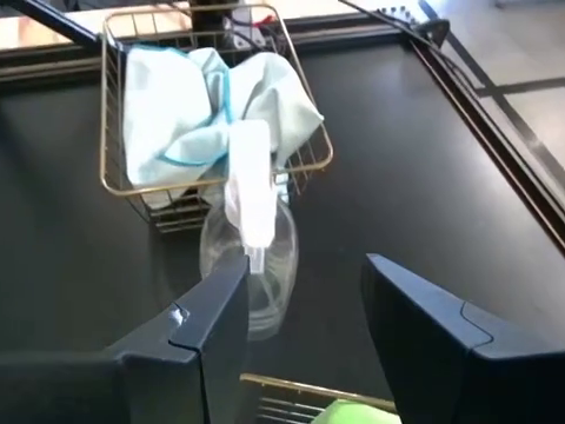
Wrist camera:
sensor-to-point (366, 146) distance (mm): 557
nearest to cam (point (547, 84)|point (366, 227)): point (366, 227)
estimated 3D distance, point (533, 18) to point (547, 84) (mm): 671
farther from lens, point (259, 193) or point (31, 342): point (31, 342)
